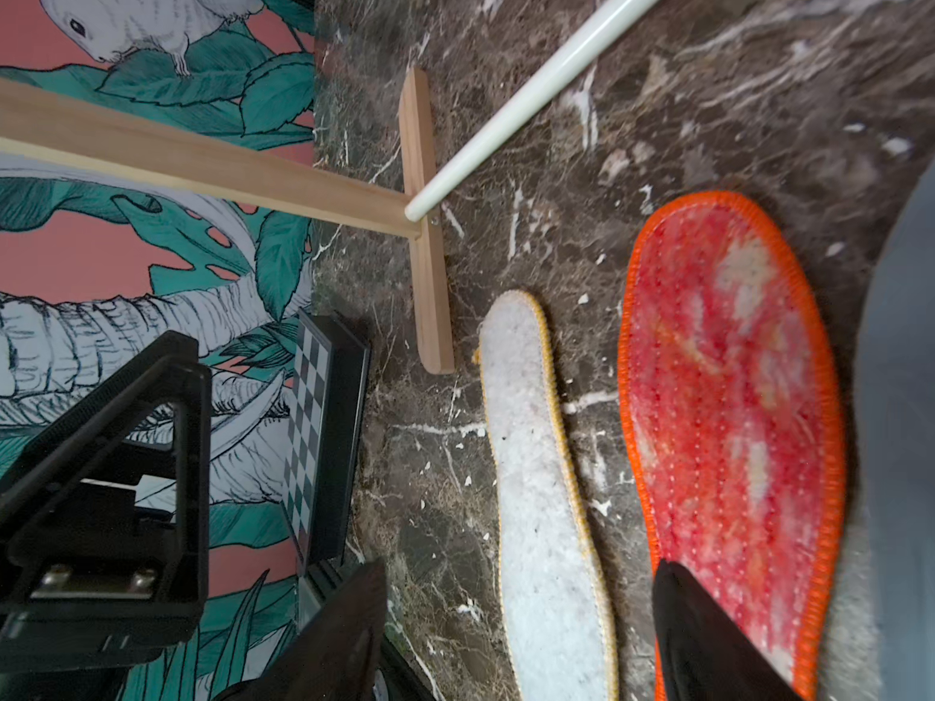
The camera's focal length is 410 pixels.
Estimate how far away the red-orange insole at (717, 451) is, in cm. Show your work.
Real size ≈ 7.2 cm
Edge pixels: (632, 463), (842, 434)
Size in pixels = √((842 − 632)² + (463 − 434)²) = 212 px
Depth = focal length × real size ÷ size in pixels = 410 × 7.2 ÷ 212 = 13.9 cm
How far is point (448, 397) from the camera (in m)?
0.295
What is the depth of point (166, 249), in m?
0.494
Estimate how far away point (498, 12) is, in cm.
25.5
